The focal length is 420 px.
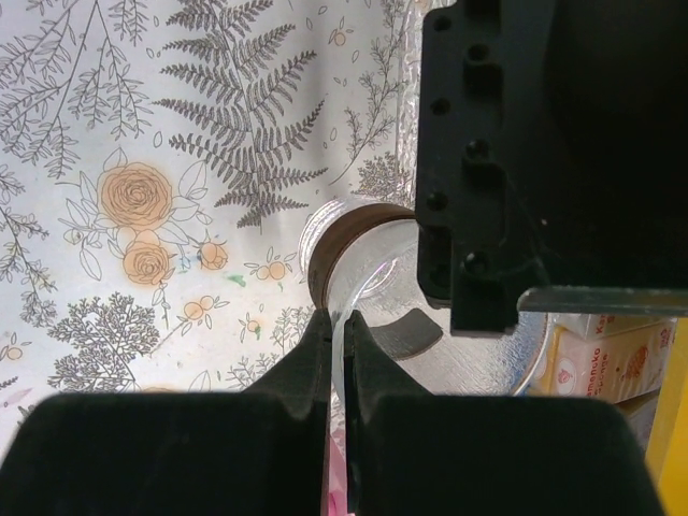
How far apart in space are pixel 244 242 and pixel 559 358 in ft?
0.919

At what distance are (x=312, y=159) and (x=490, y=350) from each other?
0.568ft

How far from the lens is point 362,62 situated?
0.908 feet

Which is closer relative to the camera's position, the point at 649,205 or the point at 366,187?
the point at 649,205

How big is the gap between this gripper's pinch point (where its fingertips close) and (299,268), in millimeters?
153

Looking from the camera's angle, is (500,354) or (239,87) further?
(239,87)

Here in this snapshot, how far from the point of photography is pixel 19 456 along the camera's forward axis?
1.24 inches

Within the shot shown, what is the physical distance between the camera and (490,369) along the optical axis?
0.549ft

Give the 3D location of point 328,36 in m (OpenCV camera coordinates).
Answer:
(-0.010, -0.143, 0.265)

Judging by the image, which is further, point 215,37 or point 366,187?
point 366,187

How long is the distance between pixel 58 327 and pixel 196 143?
0.138m

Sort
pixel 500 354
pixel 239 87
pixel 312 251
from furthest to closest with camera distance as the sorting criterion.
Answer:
pixel 239 87 → pixel 312 251 → pixel 500 354

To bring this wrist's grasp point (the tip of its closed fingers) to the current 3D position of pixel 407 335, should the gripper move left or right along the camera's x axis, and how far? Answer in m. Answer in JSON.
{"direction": "right", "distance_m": 0.030}

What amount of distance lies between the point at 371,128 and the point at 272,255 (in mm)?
111

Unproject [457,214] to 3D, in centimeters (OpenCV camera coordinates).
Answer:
(2.0, -0.9, 7.6)

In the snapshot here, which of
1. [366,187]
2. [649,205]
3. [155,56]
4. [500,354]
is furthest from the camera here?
[366,187]

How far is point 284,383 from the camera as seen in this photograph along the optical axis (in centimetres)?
8.2

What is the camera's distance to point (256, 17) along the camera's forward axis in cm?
24.7

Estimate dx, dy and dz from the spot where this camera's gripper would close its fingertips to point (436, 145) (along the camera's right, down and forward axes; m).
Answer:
(0.019, -0.041, -0.069)

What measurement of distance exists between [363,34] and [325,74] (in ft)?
0.121

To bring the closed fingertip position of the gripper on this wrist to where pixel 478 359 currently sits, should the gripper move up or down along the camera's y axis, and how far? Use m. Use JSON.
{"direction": "down", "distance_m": 0.020}

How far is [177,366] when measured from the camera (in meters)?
0.284

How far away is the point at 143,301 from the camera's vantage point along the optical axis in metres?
0.265

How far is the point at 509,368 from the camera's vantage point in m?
0.163

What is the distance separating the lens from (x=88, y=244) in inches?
9.65

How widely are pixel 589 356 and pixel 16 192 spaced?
409 mm

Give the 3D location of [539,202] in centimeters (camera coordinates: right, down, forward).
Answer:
(3.1, -1.0, 6.7)
